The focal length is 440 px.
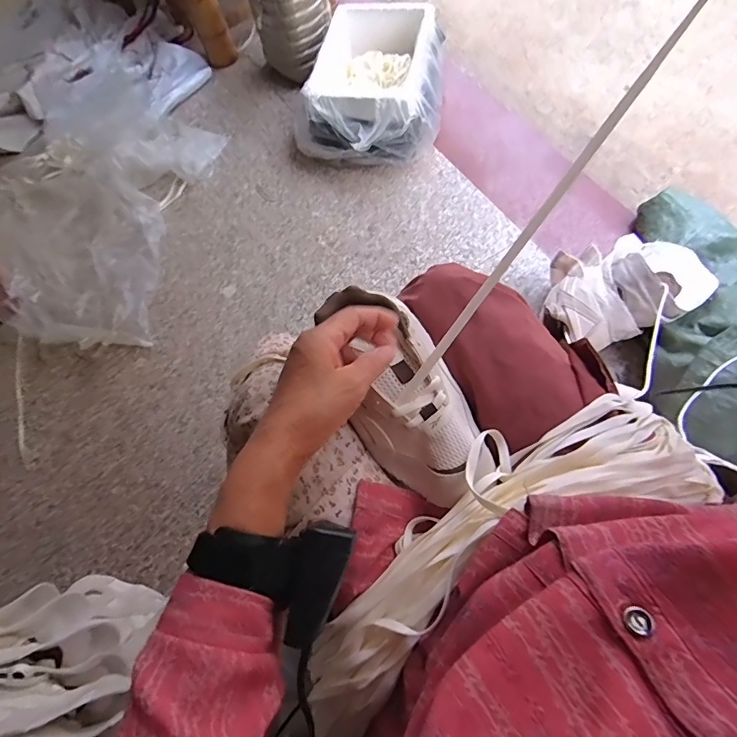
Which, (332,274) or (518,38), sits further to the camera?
(518,38)

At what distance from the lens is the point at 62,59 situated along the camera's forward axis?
1.351 metres

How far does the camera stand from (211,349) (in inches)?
38.02

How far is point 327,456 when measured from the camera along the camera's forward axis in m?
0.395

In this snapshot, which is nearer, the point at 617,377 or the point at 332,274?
the point at 617,377

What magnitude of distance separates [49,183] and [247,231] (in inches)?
23.04

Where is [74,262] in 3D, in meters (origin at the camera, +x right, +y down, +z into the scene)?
(-0.722, -0.261, 1.084)

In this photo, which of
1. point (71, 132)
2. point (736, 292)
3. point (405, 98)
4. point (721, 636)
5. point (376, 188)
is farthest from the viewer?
point (71, 132)

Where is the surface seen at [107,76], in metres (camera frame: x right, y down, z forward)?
(-0.754, -0.843, 1.274)

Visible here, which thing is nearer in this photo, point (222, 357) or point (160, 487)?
point (160, 487)

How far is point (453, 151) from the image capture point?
1.101m

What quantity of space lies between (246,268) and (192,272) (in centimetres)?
13.0

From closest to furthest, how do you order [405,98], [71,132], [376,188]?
[405,98] < [376,188] < [71,132]

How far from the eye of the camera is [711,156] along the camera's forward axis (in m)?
1.106

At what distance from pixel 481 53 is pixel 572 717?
1.588 meters

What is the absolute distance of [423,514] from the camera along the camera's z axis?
0.395 metres

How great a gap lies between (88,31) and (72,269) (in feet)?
3.247

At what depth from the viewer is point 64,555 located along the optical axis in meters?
0.814

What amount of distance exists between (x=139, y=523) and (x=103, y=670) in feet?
1.107

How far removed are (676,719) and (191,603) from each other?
9.10 inches

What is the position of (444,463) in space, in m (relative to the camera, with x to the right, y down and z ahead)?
(0.066, 0.082, 0.380)

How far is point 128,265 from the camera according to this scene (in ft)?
3.414

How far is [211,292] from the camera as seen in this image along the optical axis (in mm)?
1019
